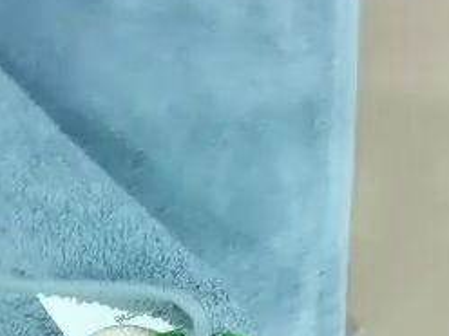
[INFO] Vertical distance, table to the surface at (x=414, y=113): 0.0 cm
